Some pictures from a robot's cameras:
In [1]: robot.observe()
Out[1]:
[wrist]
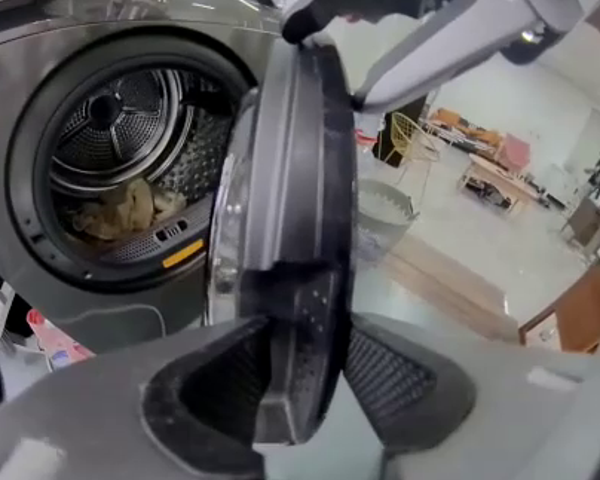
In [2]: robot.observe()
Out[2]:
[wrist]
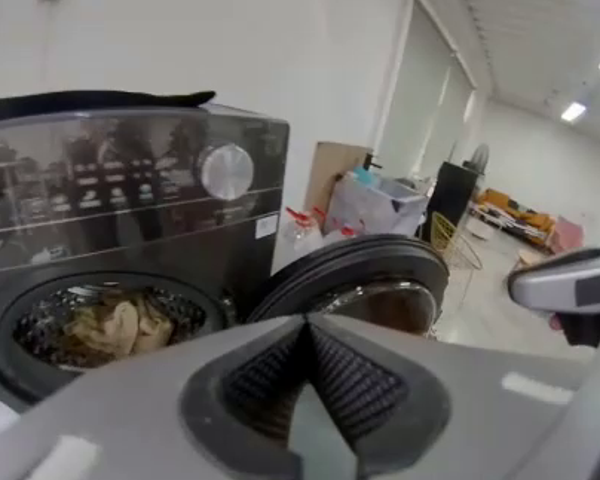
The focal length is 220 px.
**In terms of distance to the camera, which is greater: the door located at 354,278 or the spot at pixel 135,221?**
the door located at 354,278

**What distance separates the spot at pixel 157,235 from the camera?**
about 0.223 m

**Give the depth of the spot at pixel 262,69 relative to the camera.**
about 0.813 m

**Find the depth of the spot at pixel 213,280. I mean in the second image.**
about 0.320 m

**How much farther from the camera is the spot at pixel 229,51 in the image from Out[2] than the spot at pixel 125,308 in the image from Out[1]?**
0.295 m

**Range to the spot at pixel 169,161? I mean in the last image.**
about 0.190 m

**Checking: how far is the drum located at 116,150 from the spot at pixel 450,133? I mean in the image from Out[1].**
about 4.831 m

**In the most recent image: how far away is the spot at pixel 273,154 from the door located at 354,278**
about 0.215 m

